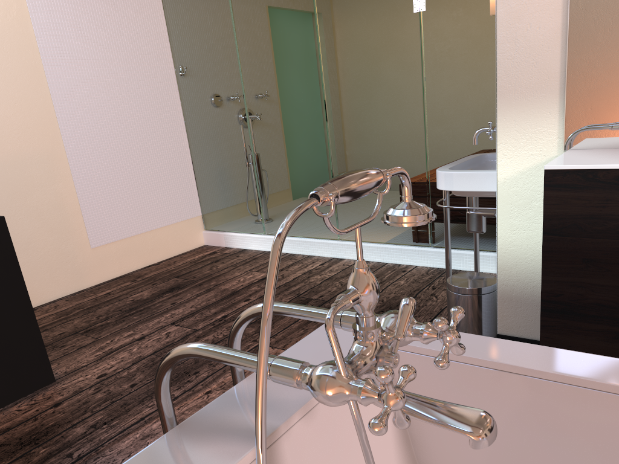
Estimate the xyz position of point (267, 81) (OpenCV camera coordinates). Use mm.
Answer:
(-293, -1203, 3741)

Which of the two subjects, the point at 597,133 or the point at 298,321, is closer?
the point at 597,133

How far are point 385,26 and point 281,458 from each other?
116 inches

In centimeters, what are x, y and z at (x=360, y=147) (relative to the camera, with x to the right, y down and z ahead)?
(33, -69, 348)

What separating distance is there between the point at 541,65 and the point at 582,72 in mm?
133

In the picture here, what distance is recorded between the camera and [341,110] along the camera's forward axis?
11.4ft

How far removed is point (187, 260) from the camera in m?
4.17

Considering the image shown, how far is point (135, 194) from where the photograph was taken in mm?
3976

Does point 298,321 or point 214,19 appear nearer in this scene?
point 298,321

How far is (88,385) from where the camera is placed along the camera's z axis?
2.35m

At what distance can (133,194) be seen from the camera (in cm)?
396

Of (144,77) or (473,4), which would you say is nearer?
(473,4)

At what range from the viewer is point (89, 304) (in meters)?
3.38

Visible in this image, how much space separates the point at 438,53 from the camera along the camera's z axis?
3.03 metres

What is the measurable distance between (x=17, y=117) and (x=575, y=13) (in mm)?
3039

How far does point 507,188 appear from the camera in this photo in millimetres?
2008

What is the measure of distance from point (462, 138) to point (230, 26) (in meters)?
1.86

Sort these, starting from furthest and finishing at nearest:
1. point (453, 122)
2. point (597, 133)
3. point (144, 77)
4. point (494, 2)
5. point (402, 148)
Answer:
1. point (144, 77)
2. point (402, 148)
3. point (453, 122)
4. point (494, 2)
5. point (597, 133)

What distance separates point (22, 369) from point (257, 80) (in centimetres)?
244

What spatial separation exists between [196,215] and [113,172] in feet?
2.78

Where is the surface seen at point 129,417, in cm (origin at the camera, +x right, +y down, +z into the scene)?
(-69, 64, 207)

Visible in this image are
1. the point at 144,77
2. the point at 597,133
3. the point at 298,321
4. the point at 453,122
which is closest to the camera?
the point at 597,133

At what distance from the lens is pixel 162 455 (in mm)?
731
